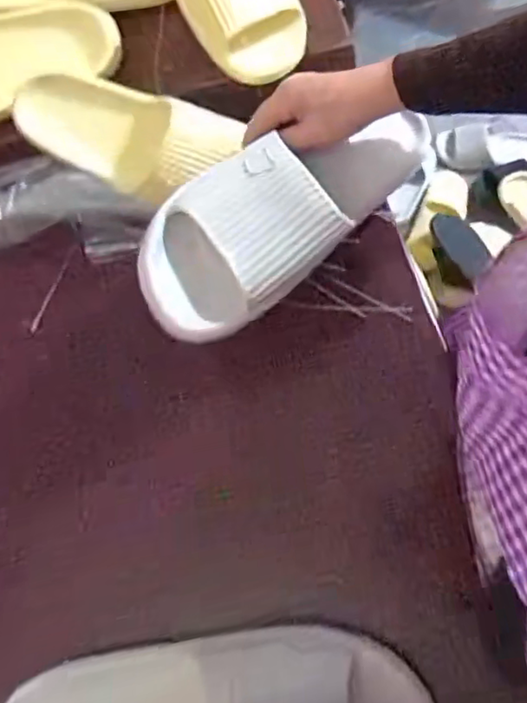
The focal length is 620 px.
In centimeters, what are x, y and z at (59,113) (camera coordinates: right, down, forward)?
(-17.9, -21.2, 54.0)

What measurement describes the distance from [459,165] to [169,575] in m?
1.115

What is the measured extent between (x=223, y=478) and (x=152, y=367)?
11.5 cm

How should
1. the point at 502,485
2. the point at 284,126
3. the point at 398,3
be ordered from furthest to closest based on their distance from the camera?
the point at 398,3, the point at 284,126, the point at 502,485

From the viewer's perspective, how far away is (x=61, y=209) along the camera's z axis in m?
0.617

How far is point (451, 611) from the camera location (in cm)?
50.8

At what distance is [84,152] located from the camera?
55.6 centimetres

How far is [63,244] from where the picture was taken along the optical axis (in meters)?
0.617

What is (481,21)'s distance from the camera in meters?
1.676

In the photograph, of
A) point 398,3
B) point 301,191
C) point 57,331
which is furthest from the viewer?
point 398,3

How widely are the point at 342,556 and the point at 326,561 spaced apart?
1.3 centimetres

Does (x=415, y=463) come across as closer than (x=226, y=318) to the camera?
No

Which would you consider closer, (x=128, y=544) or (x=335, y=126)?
(x=335, y=126)

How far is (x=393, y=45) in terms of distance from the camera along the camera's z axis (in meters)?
1.619

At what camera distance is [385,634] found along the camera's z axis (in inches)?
19.96

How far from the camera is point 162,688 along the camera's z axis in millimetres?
494

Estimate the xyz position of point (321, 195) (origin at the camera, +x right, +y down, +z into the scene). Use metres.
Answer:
(0.041, -0.112, 0.430)

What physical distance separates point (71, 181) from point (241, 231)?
0.800ft

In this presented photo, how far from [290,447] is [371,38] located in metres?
1.411

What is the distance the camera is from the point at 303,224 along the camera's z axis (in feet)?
1.432

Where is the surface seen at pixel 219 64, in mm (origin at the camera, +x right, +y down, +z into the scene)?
(-43, -271, 552)

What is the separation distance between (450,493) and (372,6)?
59.29 inches

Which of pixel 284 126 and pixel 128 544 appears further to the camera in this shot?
pixel 128 544
